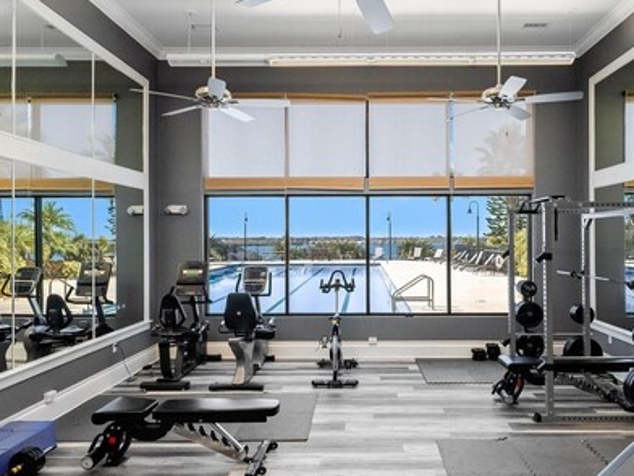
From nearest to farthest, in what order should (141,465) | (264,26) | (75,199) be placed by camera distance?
1. (141,465)
2. (75,199)
3. (264,26)

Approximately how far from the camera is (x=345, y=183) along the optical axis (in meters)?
7.18

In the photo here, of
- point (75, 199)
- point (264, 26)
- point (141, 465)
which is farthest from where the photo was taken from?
point (264, 26)

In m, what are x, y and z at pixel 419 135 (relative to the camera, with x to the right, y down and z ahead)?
(1.39, -1.38, 7.12)

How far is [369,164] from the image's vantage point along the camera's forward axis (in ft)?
23.6

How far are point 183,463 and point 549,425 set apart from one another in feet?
9.81

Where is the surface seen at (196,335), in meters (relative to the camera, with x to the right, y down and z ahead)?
(-1.36, 1.12, 6.36)

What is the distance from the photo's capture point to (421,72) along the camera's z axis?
23.4ft

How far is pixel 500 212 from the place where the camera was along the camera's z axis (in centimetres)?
717

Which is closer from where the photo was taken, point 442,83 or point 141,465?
point 141,465

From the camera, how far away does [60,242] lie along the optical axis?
16.7 ft

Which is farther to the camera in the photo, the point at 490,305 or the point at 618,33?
the point at 490,305

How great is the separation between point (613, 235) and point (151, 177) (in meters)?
5.78

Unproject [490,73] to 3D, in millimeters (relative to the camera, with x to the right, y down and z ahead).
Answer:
(2367, -2226, 7099)

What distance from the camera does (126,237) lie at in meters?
6.60

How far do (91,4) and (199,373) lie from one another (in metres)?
4.18

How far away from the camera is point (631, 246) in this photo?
5.51 m

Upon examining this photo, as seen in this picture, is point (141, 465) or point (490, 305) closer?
point (141, 465)

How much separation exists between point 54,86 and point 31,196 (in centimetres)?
103

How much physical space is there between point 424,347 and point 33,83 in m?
5.23

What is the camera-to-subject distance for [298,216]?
7.39 meters

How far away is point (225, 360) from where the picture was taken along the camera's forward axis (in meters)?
7.25

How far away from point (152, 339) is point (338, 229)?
281 centimetres
